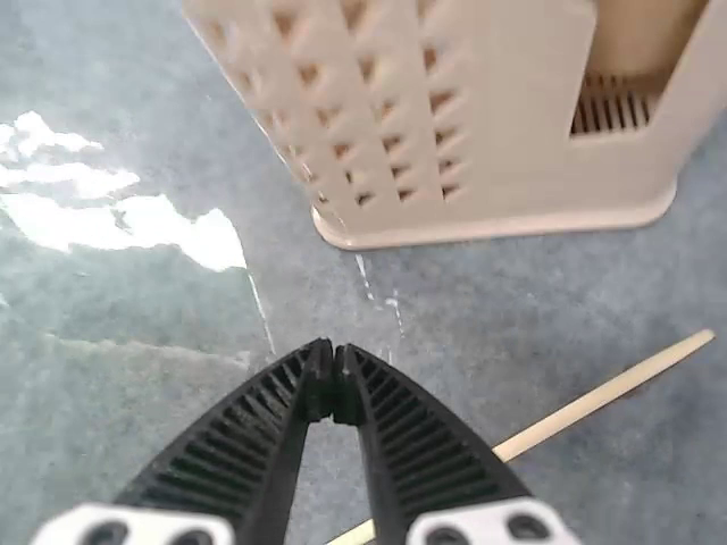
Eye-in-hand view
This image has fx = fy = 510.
Distance between the basket at (454, 114) and the chopstick at (602, 392) please
Use centimetres. No need to be exact. Tell me briefly. Approximately 11 cm.
Distance between the spot at pixel (47, 342) and the spot at pixel (22, 419) please
Use centimetres. No need to be exact. Tell me briefly. Approximately 3 cm.
Distance between the spot at pixel (182, 52) and the spot at pixel (690, 200) please
Use centimetres. No need to be exact. Tell me briefly. Approximately 26 cm.
Distance between the spot at pixel (642, 304) and the spot at pixel (434, 30) please
Use centimetres. No need to be exact. Tell me briefly. Approximately 13 cm.
Are the camera and the basket at (454, 114) separated by more than 6 cm? yes
